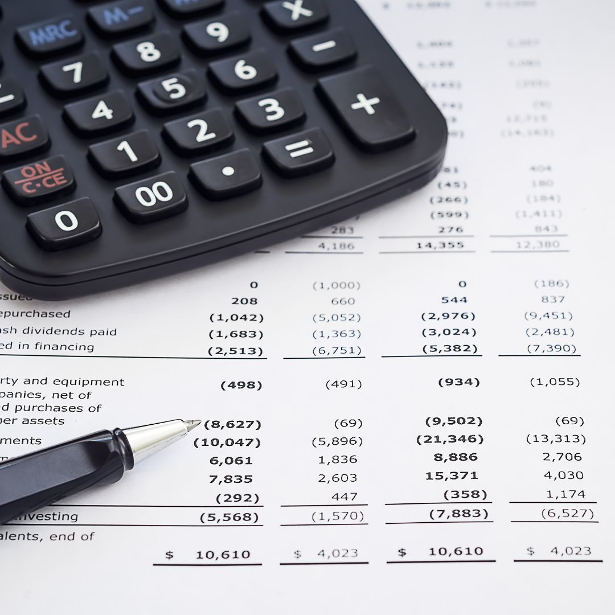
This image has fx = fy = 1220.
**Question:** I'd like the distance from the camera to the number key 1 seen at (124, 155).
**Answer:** about 9.0 in

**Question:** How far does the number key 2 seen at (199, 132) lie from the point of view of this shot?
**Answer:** about 9.2 in

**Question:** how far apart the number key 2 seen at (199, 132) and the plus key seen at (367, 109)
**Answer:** about 1.3 in

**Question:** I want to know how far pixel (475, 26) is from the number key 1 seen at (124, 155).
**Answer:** about 3.6 in

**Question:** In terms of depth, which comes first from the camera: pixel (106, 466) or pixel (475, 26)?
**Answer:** pixel (106, 466)

